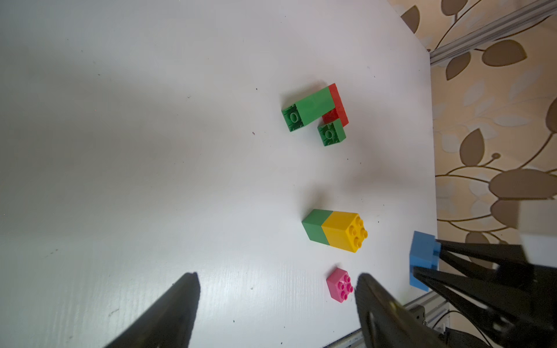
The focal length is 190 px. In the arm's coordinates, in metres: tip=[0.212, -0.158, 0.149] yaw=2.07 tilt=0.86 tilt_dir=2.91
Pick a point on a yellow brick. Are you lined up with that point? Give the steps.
Yellow brick: pixel (345, 231)
Spot straight below the gripper: (200, 240)
Offset right in the image ≈ 0.141 m
Offset up in the image ≈ 0.005 m
Image right, in the arm's axes = (cos(yaw), sin(yaw)) = (cos(2.07), sin(2.07)) = (-0.479, 0.878)
Image up, in the arm's axes = (-sin(yaw), cos(yaw)) = (-0.878, -0.479)
Move = offset right × image right + offset up × image up = 0.141 × (-0.479, 0.878) + 0.005 × (-0.878, -0.479) = (-0.072, 0.121) m
New position = tip + move = (0.212, -0.158) + (-0.072, 0.121) = (0.140, -0.037) m
Distance to move = √((-0.072)² + 0.121²) = 0.141 m
Lined up (within 0.02 m)? 0.141 ≥ 0.02, so no
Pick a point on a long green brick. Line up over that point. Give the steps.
Long green brick: pixel (308, 109)
Spot straight below the gripper: (200, 240)
Offset right in the image ≈ 0.124 m
Offset up in the image ≈ 0.152 m
Image right, in the arm's axes = (cos(yaw), sin(yaw)) = (cos(2.07), sin(2.07)) = (-0.479, 0.878)
Image up, in the arm's axes = (-sin(yaw), cos(yaw)) = (-0.878, -0.479)
Move = offset right × image right + offset up × image up = 0.124 × (-0.479, 0.878) + 0.152 × (-0.878, -0.479) = (-0.193, 0.036) m
New position = tip + move = (0.212, -0.158) + (-0.193, 0.036) = (0.019, -0.122) m
Distance to move = √((-0.193)² + 0.036²) = 0.196 m
Lined up before the move (within 0.02 m)? 0.196 ≥ 0.02, so no
